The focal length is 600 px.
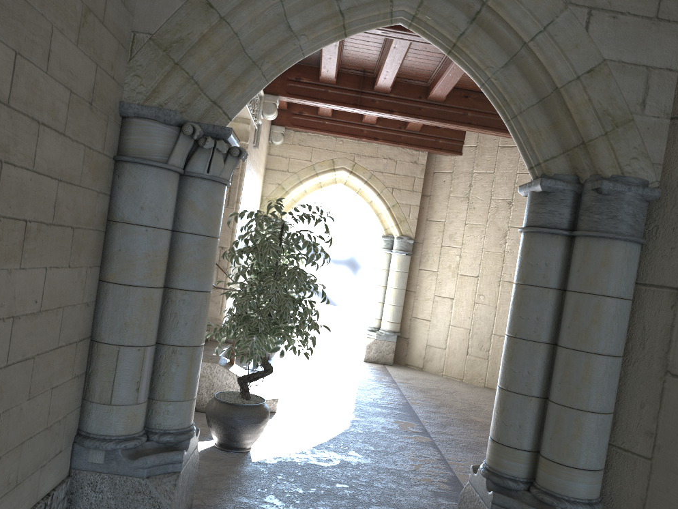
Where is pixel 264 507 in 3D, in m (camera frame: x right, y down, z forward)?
(-0.37, 1.26, 2.95)

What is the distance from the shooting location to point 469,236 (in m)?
7.90

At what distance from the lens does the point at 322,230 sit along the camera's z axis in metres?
10.0

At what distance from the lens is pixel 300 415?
4822mm

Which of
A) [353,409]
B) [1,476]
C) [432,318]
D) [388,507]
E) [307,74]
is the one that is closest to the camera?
[1,476]

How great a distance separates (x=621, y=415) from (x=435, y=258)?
577 centimetres

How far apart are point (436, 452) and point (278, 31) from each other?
10.3 ft

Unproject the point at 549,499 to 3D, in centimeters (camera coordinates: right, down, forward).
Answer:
(85, 98, 238)

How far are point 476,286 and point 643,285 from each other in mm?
5299

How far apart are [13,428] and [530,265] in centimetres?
201

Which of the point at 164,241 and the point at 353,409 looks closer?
the point at 164,241

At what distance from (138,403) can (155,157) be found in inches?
37.7

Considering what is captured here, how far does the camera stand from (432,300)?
816cm

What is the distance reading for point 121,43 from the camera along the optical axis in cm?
224

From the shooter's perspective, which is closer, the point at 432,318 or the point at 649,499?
the point at 649,499

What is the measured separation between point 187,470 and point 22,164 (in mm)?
1514

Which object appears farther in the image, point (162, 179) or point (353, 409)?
point (353, 409)

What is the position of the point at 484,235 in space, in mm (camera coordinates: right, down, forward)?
(1867, -238, 7755)

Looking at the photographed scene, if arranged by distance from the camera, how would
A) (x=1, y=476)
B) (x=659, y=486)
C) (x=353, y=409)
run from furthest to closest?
(x=353, y=409) > (x=659, y=486) > (x=1, y=476)

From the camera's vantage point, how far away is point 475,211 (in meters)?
7.89

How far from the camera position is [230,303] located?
6.44 meters

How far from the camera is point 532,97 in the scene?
2.56 m

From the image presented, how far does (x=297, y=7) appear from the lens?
8.10ft
